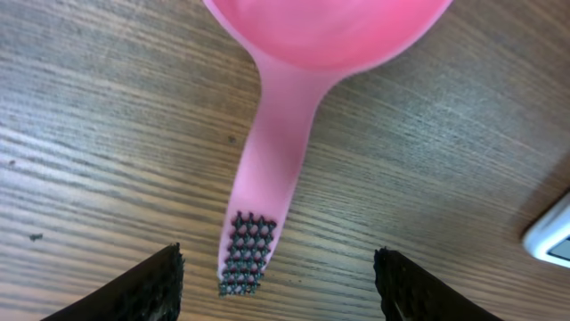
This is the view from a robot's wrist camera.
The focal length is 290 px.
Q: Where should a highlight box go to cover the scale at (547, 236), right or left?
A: right
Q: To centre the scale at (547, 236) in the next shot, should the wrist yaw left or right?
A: right
